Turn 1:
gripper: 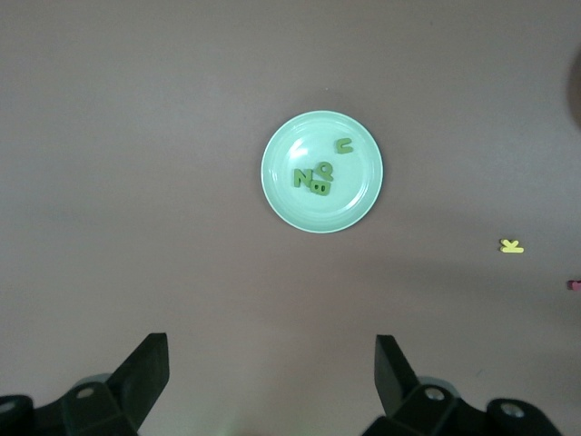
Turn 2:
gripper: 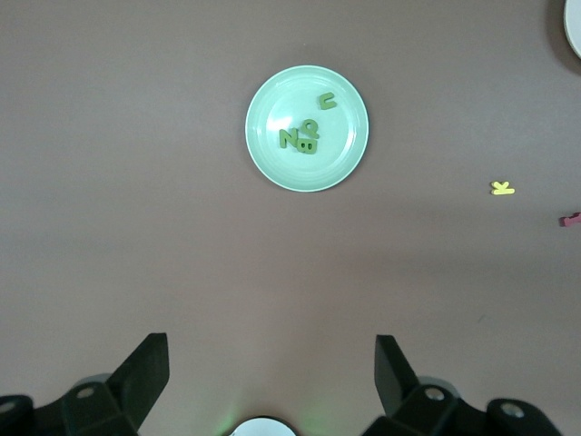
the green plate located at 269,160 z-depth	59.6 centimetres
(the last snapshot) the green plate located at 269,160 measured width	20.0 centimetres
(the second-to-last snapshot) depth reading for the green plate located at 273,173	60.0 centimetres
